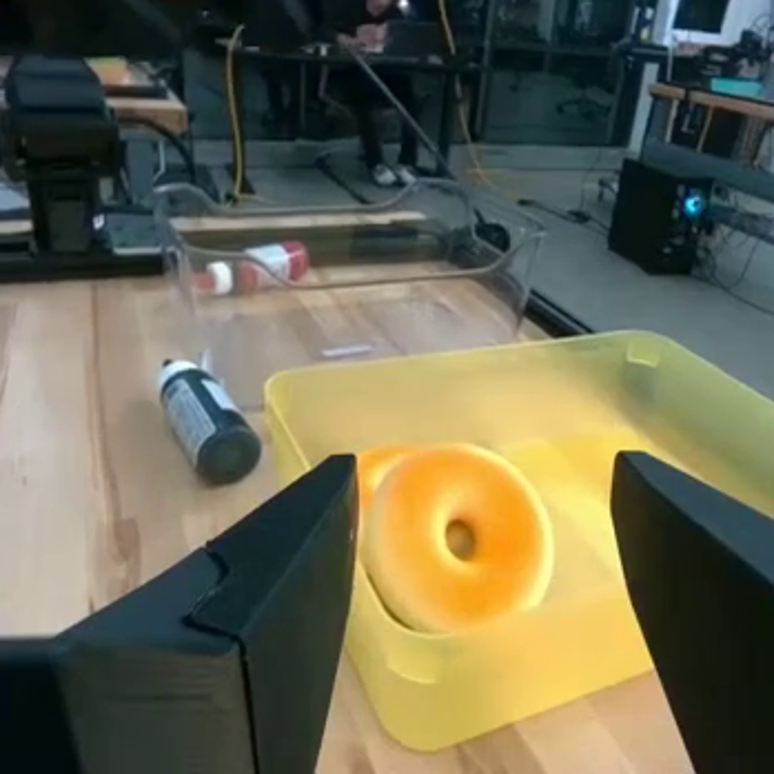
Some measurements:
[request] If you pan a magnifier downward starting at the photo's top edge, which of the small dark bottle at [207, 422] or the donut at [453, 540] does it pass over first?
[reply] the small dark bottle
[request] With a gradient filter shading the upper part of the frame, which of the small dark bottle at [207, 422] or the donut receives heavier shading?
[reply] the small dark bottle
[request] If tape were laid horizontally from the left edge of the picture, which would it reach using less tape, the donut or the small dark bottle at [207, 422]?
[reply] the small dark bottle
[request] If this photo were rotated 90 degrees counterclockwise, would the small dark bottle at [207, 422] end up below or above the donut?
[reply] below
